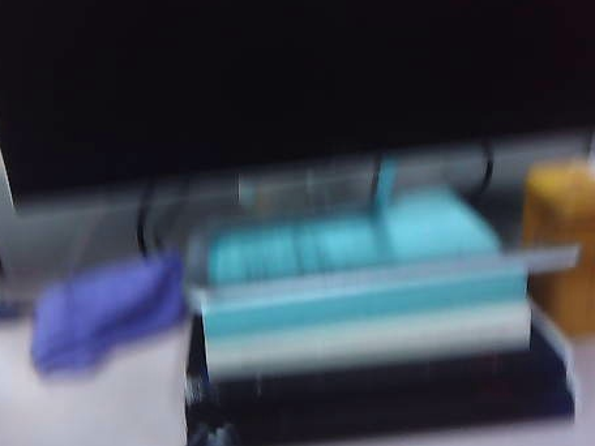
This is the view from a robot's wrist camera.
<question>Figure out whether the spot at pixel (x=533, y=351) or the rag is nearer the camera.</question>
<answer>the spot at pixel (x=533, y=351)</answer>
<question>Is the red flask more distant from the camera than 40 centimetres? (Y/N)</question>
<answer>not in frame</answer>
<question>need distance the spot at pixel (x=316, y=322) to the yellow box near (x=576, y=245)</question>
<answer>21.8 centimetres</answer>
<question>Give me the depth of the spot at pixel (x=205, y=63).</question>
<answer>43.3 centimetres</answer>
